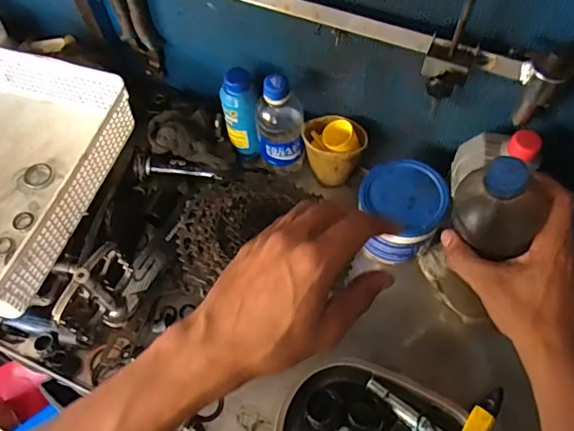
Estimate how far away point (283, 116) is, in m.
0.647
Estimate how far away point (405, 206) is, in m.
0.598
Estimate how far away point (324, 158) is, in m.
0.656
